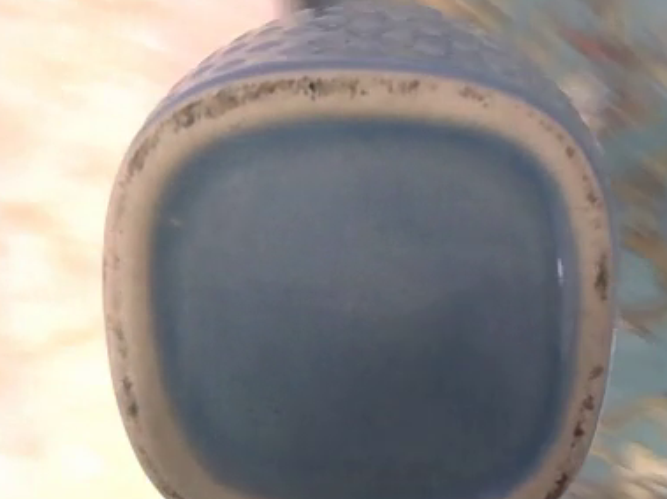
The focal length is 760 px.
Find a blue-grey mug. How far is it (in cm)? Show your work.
Location: (359, 255)
Endpoints: (104, 280), (615, 280)
Apparent span = 615 - 104 = 511 px
Physical span ≈ 5.1 cm
Distance = focal length * physical span / apparent span = 760 * 5.1 / 511 = 7.6 cm
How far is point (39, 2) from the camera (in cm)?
30.5
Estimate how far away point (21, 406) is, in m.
0.322
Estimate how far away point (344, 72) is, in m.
0.071
